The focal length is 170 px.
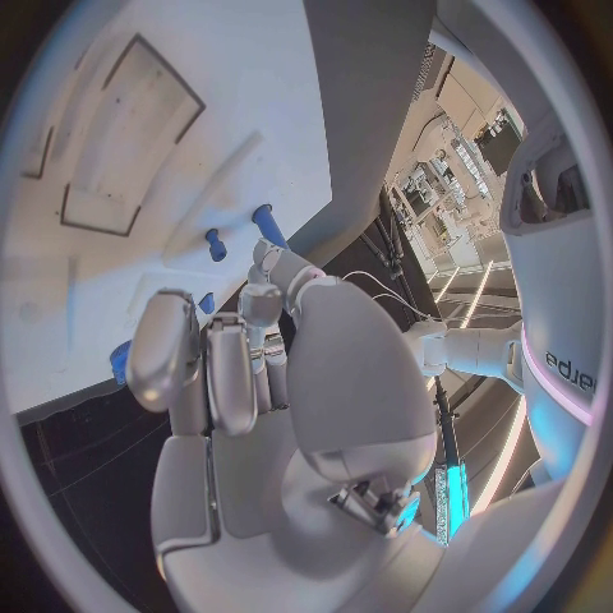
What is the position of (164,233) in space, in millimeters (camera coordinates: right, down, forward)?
(-99, -42, 98)

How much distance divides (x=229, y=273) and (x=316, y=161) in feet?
0.50

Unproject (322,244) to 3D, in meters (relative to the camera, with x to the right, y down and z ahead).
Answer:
(0.054, -0.121, 0.412)

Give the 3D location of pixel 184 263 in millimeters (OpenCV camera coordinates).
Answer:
(-107, -31, 138)

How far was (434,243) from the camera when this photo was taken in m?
2.57

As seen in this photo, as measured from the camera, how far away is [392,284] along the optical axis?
25.16 inches

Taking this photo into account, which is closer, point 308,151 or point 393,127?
point 308,151

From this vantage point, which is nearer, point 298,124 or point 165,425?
point 298,124

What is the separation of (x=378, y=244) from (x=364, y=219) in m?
0.22

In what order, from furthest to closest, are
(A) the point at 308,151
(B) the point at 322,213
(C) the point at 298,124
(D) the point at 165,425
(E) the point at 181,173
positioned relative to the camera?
(D) the point at 165,425, (B) the point at 322,213, (A) the point at 308,151, (C) the point at 298,124, (E) the point at 181,173

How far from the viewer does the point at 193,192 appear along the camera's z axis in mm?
92

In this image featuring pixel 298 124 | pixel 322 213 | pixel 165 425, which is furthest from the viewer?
pixel 165 425

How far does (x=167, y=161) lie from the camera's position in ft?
0.21

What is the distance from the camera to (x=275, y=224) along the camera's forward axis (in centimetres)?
14.8

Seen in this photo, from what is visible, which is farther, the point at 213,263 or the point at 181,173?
the point at 213,263

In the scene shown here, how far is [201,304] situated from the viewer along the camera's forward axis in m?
0.20

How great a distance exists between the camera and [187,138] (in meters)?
0.06

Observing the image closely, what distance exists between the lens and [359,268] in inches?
26.32

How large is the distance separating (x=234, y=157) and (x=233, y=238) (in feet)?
0.24

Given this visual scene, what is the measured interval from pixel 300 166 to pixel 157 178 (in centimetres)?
12.1

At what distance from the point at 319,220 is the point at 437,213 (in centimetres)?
358.7

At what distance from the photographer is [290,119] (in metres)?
0.10

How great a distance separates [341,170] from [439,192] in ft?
12.02
